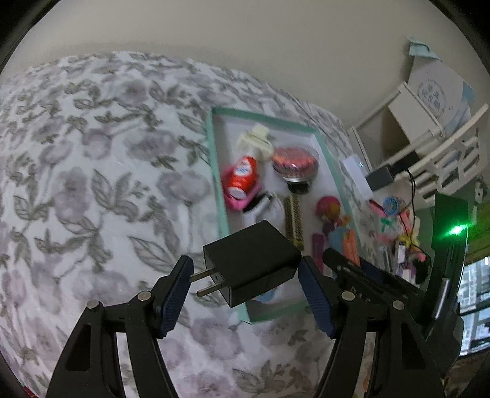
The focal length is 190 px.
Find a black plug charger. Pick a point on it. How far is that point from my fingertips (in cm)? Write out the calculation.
Where the fingertips would meet: pixel (243, 259), depth ≈ 13.1 cm
Black plug charger: pixel (256, 259), depth ≈ 10.9 cm
Ahead = object depth - fingertip depth = 10.9 - 13.1 = -2.2 cm
Right of the fingertips ≈ 0.7 cm
Down from the fingertips ≈ -0.6 cm
Straight-line distance = sqrt(ahead^2 + right^2 + down^2) = sqrt((-2.2)^2 + 0.7^2 + (-0.6)^2) = 2.4 cm
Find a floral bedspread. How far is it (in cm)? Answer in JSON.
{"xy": [107, 192], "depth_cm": 18.4}
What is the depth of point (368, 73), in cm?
35.6
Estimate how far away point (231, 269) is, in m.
0.104
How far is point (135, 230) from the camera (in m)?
0.185
